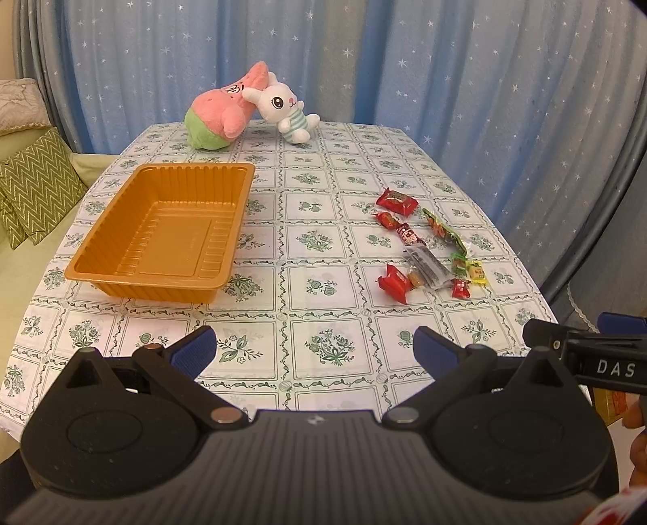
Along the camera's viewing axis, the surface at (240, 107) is 61 cm out.
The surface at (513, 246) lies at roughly 120 cm from the camera.
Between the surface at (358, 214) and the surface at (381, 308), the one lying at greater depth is the surface at (358, 214).
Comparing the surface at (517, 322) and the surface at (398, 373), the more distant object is the surface at (517, 322).
